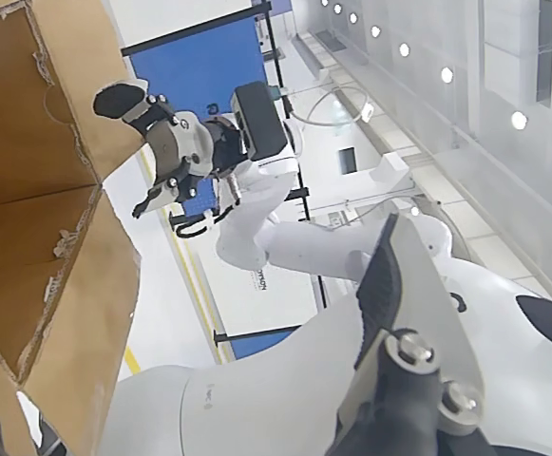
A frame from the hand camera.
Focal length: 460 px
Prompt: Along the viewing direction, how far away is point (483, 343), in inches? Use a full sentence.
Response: Along the camera's viewing axis, point (483, 343) is 18.8 inches out.

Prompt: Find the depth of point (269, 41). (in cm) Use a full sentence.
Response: The estimated depth of point (269, 41) from the camera is 312.0 centimetres.

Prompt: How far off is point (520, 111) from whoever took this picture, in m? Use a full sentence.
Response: Point (520, 111) is at a depth of 5.791 metres.

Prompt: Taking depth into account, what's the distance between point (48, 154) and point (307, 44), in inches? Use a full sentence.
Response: The distance separating point (48, 154) and point (307, 44) is roughly 293.7 inches.

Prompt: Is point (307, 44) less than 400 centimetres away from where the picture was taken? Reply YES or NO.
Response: NO.

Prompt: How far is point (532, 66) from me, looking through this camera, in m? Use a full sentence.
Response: Point (532, 66) lies at roughly 5.498 metres from the camera.

